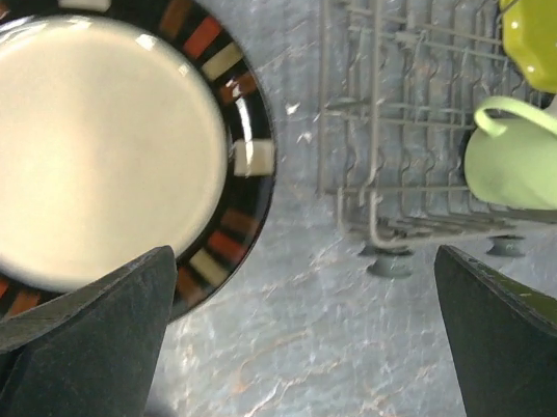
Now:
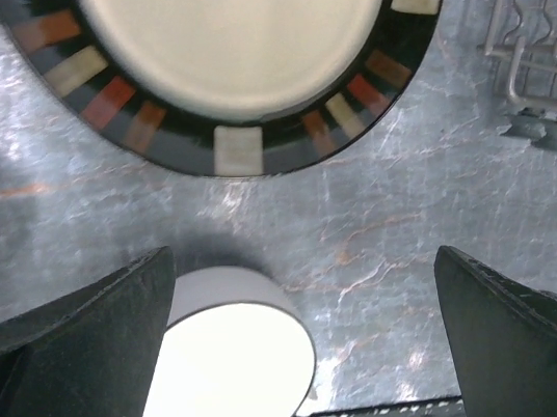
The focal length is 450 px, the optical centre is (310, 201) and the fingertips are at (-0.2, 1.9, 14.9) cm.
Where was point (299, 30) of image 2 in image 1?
[157, 205]
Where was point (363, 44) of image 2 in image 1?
[215, 206]
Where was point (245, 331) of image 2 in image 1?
out of view
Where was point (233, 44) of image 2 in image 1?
[97, 227]
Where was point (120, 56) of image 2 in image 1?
out of view
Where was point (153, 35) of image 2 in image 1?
[24, 235]
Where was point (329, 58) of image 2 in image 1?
[188, 223]
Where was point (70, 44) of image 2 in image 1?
out of view
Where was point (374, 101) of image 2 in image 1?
[233, 250]
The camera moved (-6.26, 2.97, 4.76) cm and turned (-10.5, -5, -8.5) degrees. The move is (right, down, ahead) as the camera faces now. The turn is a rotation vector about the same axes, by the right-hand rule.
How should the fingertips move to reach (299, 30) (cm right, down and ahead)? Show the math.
Same point in image 1: (157, 205)
Lens distortion: small
Corrected for the turn = (157, 205) rotated by (10.5, 5, 8.5) degrees = (204, 103)
Disparity in x = 204 - 299 = -95 px
Pixels from centre = 204 - 310 = -106 px
Depth = (focal length * move right - pixels from centre * move ahead) / disparity = (450 * (-6.26) - (-106) * 4.76) / (-95) = (-2817 - (-504.56)) / (-95) = -2312.44 / (-95) = 24.3 cm
Right of the camera = (x - centre x) * depth / focal length = (299 - 310) * 24.3 / 450 = -0.6 cm
Down from the camera = (y - centre y) * depth / focal length = (30 - 201) * 24.3 / 450 = -9.2 cm
From the fingertips = (right, down, depth) - fingertips = (-0.6, -9.2, 24.3) - (-0.2, 1.9, 14.9) = (-0.4, -11.1, 9.4) cm
Would the fingertips close on that exact spot? no
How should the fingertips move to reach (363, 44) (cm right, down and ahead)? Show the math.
Same point in image 1: (215, 206)
Lens distortion: small
Corrected for the turn = (215, 206) rotated by (10.5, 5, 8.5) degrees = (260, 112)
Disparity in x = 260 - 363 = -103 px
Pixels from centre = 260 - 310 = -50 px
Depth = (focal length * move right - pixels from centre * move ahead) / disparity = (450 * (-6.26) - (-50) * 4.76) / (-103) = (-2817 - (-238)) / (-103) = -2579 / (-103) = 25.0 cm
Right of the camera = (x - centre x) * depth / focal length = (363 - 310) * 25.0 / 450 = 2.9 cm
Down from the camera = (y - centre y) * depth / focal length = (44 - 201) * 25.0 / 450 = -8.7 cm
From the fingertips = (right, down, depth) - fingertips = (2.9, -8.7, 25.0) - (-0.2, 1.9, 14.9) = (3.1, -10.6, 10.1) cm
Would the fingertips close on that exact spot? no
